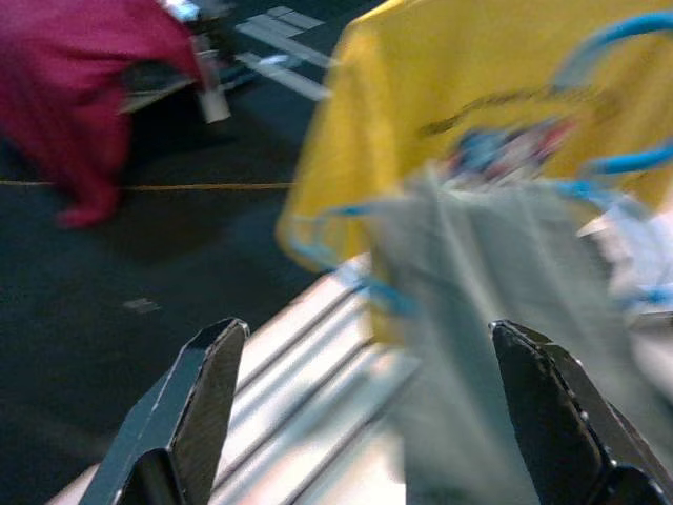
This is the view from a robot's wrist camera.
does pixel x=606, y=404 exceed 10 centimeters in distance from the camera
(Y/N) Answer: N
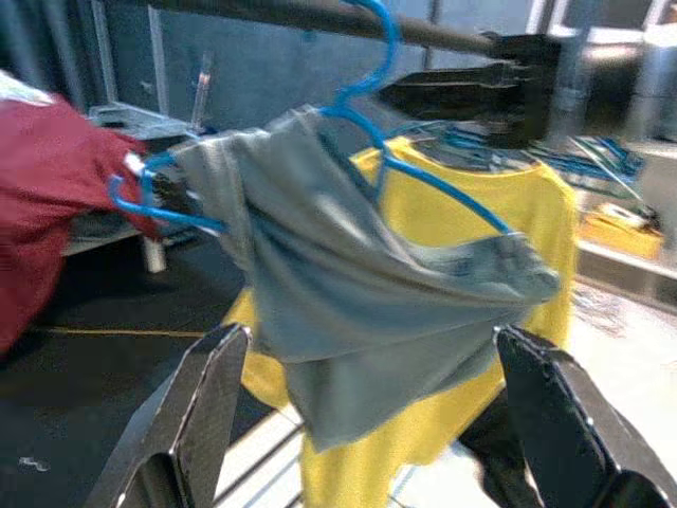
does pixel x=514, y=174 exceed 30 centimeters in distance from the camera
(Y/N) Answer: Y
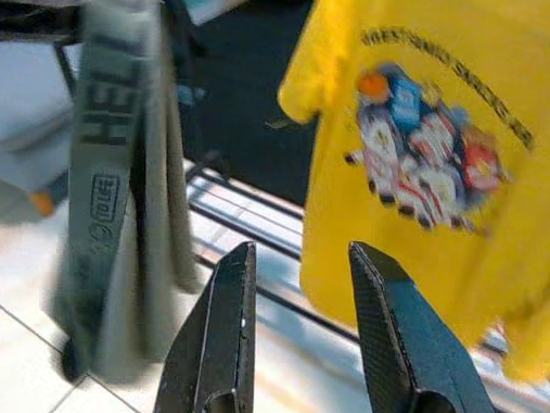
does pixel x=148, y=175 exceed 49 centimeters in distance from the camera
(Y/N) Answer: N
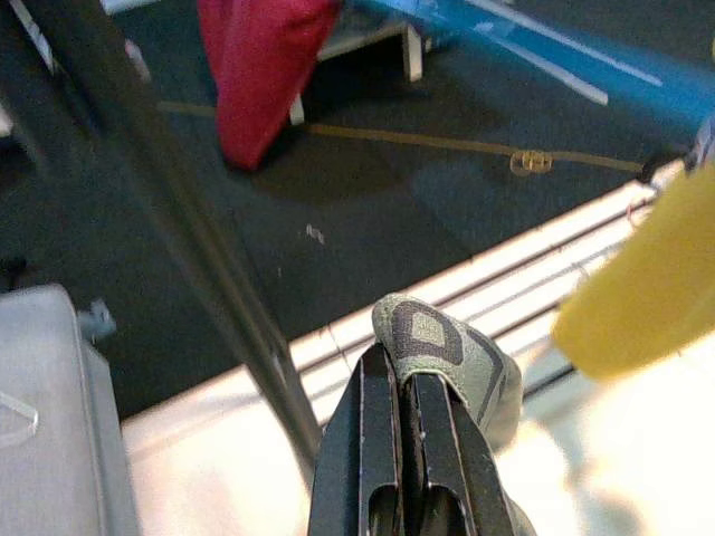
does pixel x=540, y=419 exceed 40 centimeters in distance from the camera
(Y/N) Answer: Y
